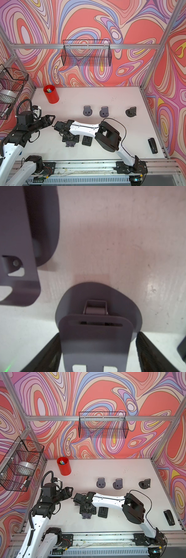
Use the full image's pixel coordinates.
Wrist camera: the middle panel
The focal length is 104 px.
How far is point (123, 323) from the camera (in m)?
0.078
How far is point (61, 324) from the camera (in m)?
0.081
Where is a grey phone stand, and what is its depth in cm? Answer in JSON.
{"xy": [95, 347], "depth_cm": 8.8}
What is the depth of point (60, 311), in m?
0.106
